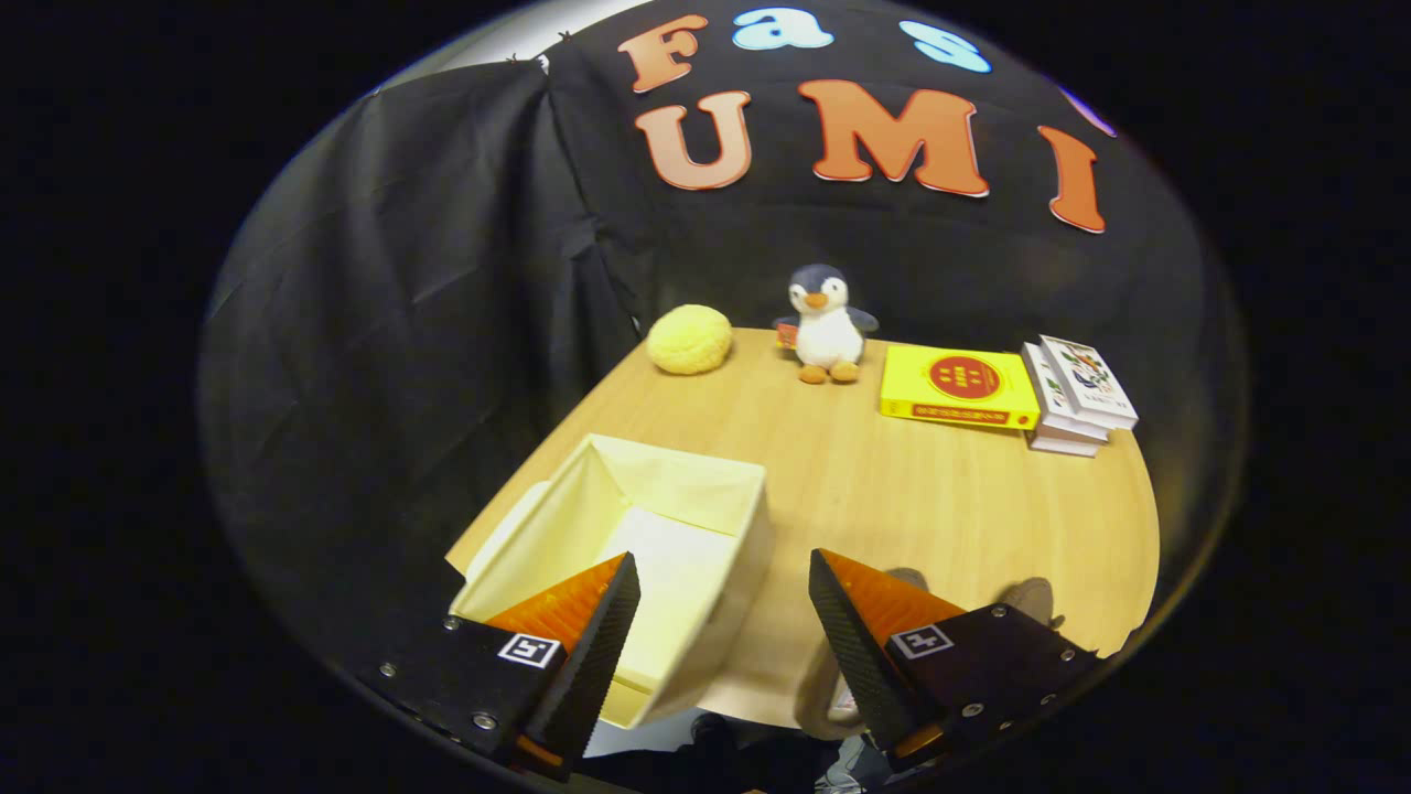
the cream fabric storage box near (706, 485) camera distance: 318 mm
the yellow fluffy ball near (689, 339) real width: 169 mm
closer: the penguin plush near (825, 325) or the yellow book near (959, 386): The yellow book
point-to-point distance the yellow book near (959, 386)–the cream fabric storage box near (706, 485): 434 mm
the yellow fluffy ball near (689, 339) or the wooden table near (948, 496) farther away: The yellow fluffy ball
